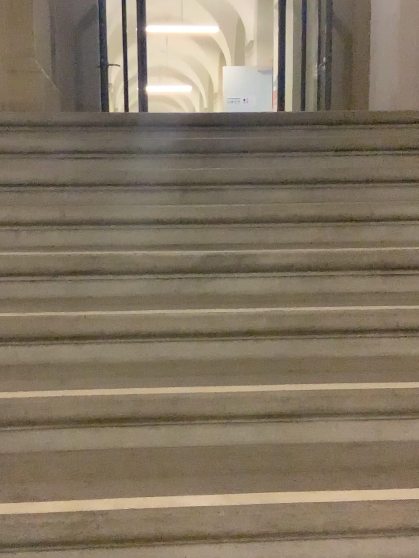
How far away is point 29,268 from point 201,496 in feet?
3.76

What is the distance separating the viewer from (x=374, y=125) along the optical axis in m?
3.45

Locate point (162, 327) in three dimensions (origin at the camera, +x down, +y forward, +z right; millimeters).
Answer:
(148, 2144, -144)

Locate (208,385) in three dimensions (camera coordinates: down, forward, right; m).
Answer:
(0.29, 1.92, 0.00)

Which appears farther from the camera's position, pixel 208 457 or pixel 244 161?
pixel 244 161

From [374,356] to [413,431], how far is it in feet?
0.94

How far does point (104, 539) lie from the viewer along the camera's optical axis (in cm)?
151

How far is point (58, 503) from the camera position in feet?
4.94

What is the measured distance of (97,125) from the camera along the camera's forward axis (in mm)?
3369

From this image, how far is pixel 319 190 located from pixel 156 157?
0.75m

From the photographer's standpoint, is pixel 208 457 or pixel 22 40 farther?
pixel 22 40

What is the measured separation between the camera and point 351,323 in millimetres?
2179

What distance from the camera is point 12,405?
180 centimetres

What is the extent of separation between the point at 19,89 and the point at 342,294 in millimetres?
2263

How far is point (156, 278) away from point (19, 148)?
3.83 ft

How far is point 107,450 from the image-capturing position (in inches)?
69.1

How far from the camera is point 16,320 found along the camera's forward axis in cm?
212

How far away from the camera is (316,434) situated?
181 centimetres

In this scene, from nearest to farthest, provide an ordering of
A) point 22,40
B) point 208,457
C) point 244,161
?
point 208,457, point 244,161, point 22,40

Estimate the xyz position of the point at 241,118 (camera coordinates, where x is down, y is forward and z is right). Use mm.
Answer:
(-798, 3456, 156)

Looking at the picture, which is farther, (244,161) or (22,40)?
(22,40)

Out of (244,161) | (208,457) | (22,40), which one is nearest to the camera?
(208,457)

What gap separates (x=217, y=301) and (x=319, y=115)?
1.63 metres
